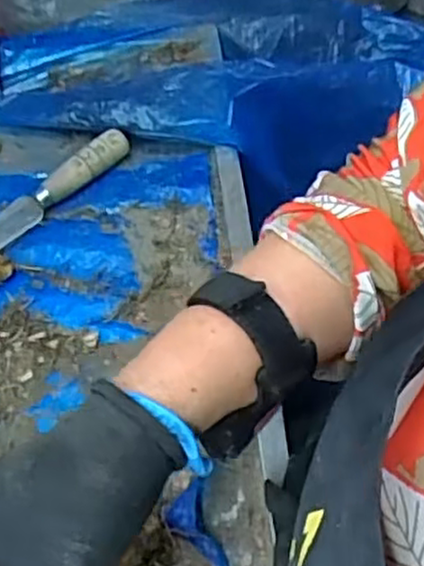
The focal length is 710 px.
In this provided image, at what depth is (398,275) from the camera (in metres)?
0.332

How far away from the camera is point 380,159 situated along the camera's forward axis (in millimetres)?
345

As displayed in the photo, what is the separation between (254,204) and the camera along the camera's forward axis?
0.655 m

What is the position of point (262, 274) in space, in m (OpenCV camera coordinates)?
(0.024, -0.004, 0.336)

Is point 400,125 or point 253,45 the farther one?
point 253,45

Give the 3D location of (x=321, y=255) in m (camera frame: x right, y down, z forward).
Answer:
(0.051, -0.013, 0.328)

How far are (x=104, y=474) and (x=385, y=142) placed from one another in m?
0.203

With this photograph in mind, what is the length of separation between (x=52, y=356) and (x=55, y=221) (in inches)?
5.20

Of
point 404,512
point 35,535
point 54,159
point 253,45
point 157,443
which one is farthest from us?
point 253,45

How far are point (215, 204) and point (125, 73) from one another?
0.186 m

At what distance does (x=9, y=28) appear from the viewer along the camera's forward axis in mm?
1058

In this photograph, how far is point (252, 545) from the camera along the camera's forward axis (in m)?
0.473

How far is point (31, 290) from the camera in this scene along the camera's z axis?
58.6 centimetres

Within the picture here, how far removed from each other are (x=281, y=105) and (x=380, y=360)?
44.7 cm

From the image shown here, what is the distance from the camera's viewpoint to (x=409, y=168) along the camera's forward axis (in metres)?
0.330

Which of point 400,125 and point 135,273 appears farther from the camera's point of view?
point 135,273

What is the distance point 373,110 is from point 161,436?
499mm

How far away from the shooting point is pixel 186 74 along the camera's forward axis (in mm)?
672

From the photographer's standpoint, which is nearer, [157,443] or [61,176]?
[157,443]

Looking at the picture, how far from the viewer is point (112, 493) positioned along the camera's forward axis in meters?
0.275

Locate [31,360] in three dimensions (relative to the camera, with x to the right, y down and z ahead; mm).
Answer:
(-138, 60, 550)

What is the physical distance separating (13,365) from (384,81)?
429mm

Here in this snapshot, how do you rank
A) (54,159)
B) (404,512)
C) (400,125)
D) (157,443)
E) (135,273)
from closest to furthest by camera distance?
(404,512) → (157,443) → (400,125) → (135,273) → (54,159)
